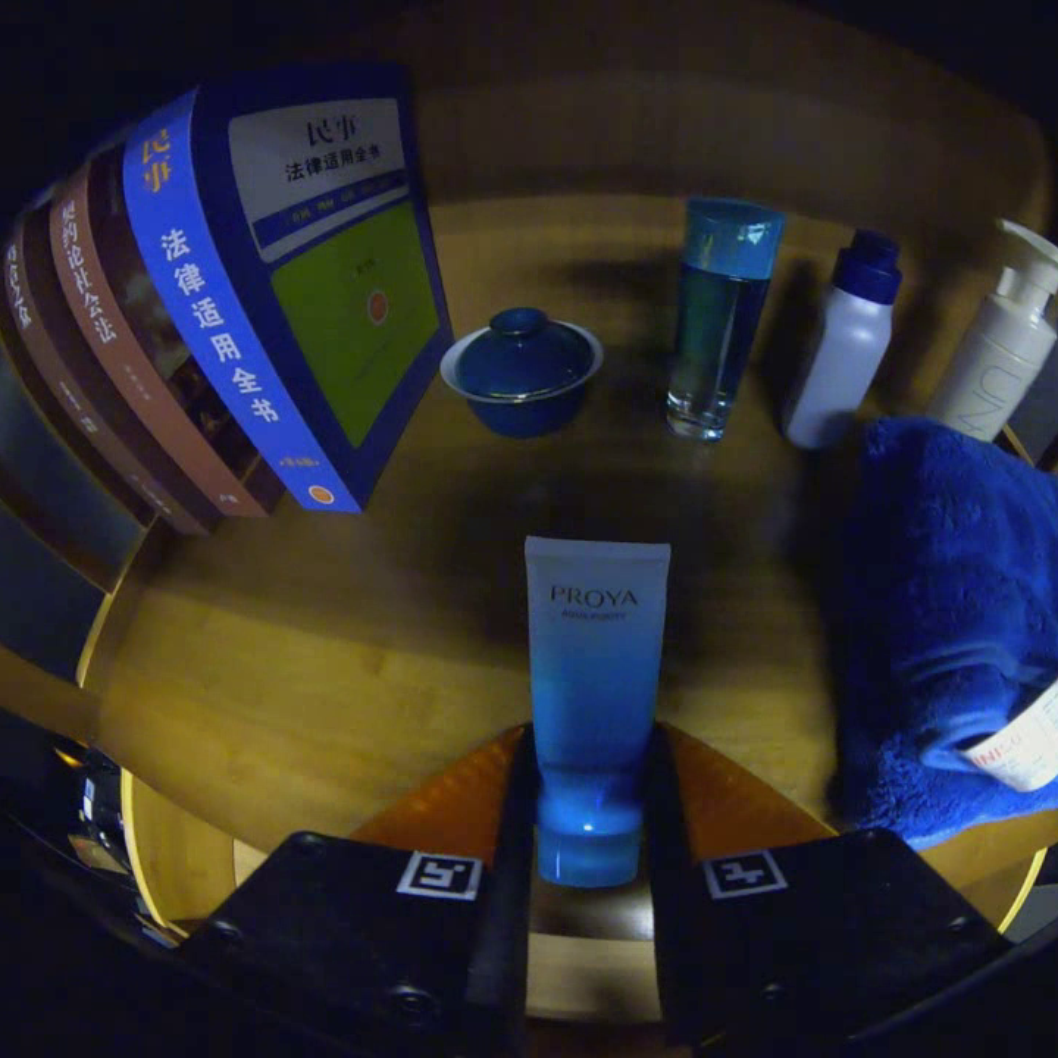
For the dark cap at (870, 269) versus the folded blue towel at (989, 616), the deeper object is the dark cap.
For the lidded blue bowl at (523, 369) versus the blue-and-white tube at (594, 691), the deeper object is the lidded blue bowl.
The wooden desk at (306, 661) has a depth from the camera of 17 cm.
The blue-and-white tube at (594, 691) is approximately 3 cm in width.
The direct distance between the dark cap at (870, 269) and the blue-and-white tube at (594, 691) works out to 21 cm.
